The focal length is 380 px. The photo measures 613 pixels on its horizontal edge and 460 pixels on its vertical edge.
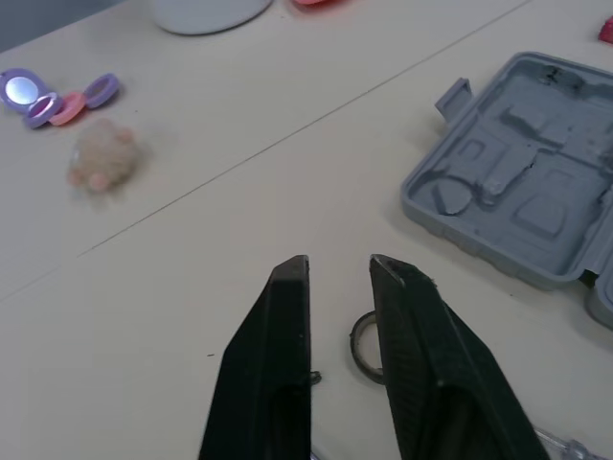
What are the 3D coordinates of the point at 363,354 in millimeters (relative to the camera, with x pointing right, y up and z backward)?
(33, -73, -226)

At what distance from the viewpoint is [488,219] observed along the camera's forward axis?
264 mm

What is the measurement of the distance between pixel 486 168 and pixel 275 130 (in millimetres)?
189

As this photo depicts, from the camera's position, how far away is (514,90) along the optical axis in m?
0.33

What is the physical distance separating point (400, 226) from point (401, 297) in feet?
0.69

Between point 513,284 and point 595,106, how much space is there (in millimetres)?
184

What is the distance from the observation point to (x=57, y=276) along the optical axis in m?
0.30

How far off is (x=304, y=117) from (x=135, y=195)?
0.568ft

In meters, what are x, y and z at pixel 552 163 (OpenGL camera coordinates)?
(0.184, 0.052, -0.281)

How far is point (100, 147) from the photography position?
1.053 feet

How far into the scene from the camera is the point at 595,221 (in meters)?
0.24

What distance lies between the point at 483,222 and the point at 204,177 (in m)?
0.23

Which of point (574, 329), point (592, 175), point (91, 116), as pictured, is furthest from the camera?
point (91, 116)

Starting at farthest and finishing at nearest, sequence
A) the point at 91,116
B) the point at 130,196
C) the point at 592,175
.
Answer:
the point at 91,116
the point at 130,196
the point at 592,175

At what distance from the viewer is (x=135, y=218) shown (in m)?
0.32

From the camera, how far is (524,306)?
232 millimetres

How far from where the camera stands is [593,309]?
0.723 feet

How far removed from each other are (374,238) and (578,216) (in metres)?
0.14

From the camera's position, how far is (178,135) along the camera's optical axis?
0.38 meters

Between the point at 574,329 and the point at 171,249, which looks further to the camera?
the point at 171,249

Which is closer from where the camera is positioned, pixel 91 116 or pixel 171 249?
pixel 171 249

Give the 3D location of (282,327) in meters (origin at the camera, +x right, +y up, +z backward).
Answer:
(-0.005, -0.017, -0.068)

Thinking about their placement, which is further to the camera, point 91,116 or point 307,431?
point 91,116
